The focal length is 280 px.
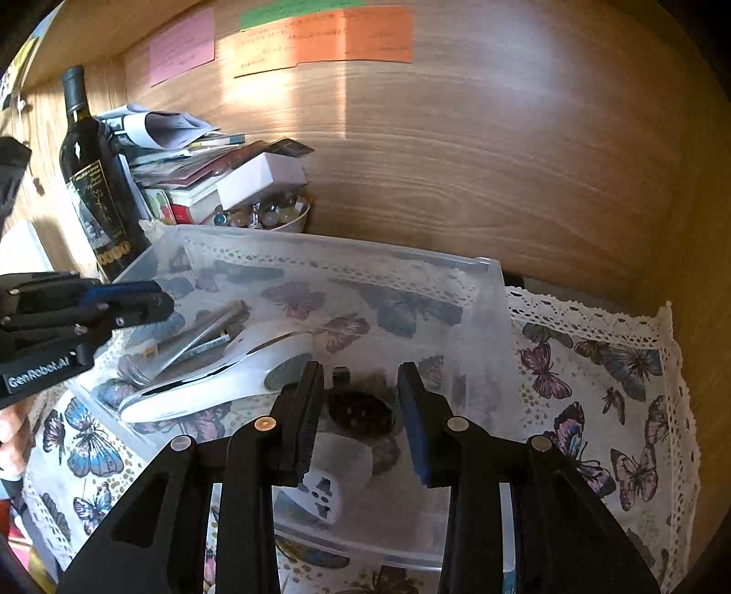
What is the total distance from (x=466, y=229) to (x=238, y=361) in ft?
0.823

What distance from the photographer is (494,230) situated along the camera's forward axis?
268 millimetres

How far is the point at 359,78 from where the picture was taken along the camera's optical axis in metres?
0.208

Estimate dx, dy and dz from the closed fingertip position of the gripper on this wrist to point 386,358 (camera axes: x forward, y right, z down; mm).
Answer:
(66, 19, 3)

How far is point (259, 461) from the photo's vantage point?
61mm

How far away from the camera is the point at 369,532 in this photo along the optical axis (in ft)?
0.362

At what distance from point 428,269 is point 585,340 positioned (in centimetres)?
17.3

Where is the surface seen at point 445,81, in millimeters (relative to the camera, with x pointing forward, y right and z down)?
(186, 78, -199)

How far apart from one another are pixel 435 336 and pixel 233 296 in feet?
0.585

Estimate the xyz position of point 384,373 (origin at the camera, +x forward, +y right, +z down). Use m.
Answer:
(0.186, 0.018, 0.047)

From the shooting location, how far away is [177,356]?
17.7 cm

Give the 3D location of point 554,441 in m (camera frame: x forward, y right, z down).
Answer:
(0.139, 0.132, 0.092)

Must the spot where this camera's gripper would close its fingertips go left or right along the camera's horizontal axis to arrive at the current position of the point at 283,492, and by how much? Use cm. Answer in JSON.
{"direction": "left", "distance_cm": 4.2}

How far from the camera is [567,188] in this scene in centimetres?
20.5

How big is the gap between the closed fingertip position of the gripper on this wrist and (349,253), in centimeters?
8.9

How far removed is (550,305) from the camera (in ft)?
0.724

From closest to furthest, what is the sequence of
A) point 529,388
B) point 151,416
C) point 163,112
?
point 151,416 < point 529,388 < point 163,112

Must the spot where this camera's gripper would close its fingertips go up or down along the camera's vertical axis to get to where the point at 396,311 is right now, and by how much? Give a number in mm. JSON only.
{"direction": "up", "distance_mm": 30}

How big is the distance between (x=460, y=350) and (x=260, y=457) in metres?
0.170

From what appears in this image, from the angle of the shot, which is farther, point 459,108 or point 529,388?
point 459,108

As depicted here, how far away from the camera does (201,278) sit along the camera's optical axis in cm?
25.5

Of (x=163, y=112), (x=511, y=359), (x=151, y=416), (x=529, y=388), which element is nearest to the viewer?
(x=511, y=359)

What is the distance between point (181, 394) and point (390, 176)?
266 mm

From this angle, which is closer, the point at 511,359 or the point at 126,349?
the point at 511,359

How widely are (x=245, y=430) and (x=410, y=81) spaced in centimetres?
28.2

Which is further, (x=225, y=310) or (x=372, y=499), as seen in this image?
(x=225, y=310)

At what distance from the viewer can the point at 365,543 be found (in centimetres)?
10.6
